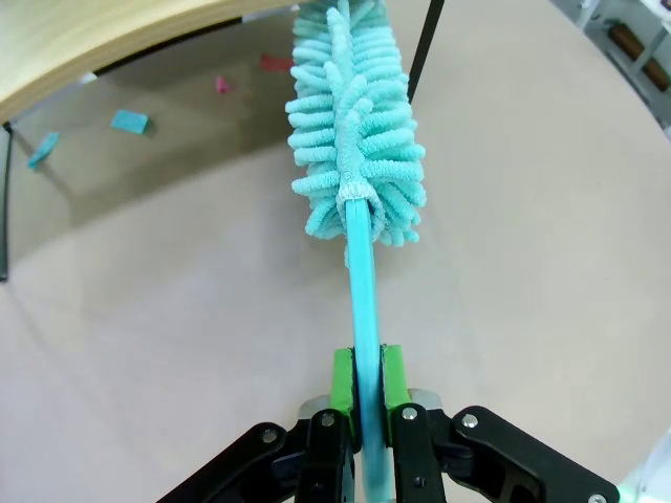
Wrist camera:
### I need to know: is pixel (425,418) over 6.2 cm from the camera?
yep

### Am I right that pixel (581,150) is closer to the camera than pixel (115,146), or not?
nope

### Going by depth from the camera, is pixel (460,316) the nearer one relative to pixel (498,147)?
yep

